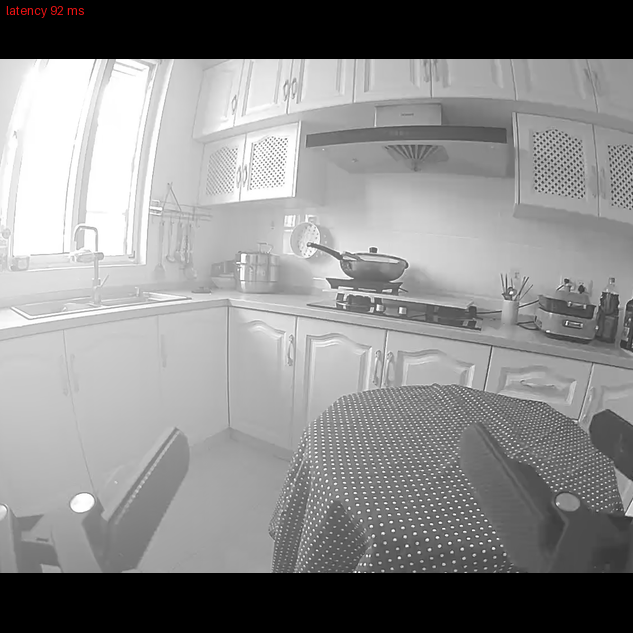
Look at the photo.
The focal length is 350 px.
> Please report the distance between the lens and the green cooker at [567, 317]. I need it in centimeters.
~106.5 centimeters
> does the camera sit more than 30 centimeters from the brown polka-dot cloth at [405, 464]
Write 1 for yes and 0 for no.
1
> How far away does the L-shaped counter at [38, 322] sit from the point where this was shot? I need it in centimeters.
~87.4 centimeters
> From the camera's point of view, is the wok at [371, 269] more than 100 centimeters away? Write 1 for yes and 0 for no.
1
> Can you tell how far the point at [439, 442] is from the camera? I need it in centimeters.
~52.7 centimeters
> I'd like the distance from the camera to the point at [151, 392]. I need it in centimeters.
~132.4 centimeters
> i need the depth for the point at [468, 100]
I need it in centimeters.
~118.1 centimeters
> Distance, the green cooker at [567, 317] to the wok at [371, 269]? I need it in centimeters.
~86.9 centimeters
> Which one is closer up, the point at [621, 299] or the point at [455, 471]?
the point at [455, 471]
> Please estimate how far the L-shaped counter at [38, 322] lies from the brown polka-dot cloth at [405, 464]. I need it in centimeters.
~113.5 centimeters
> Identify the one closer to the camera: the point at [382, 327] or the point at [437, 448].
the point at [437, 448]
